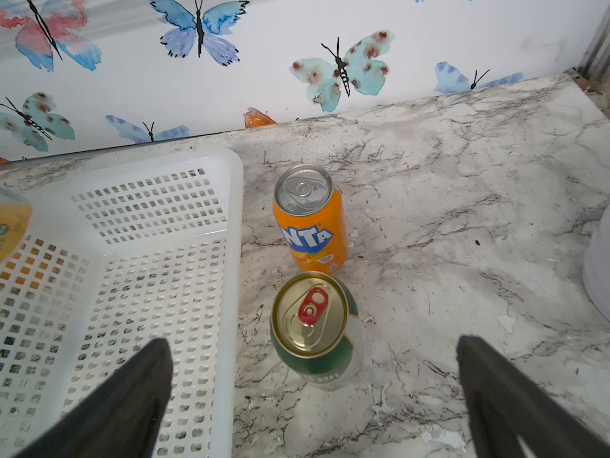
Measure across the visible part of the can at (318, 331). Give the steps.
True span ≈ 6.4 cm
Edges: (270, 331), (362, 331)
Span in pixels = 362 - 270 = 92 px
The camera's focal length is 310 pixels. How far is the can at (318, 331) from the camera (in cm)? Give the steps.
Distance from the camera = focal length * true span / span in pixels = 310 * 6.4 / 92 = 21.6 cm
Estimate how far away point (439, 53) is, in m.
0.442
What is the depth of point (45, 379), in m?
0.309
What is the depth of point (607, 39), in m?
0.430
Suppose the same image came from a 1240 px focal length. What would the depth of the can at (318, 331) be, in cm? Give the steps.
Distance from the camera = focal length * true span / span in pixels = 1240 * 6.4 / 92 = 86.3 cm
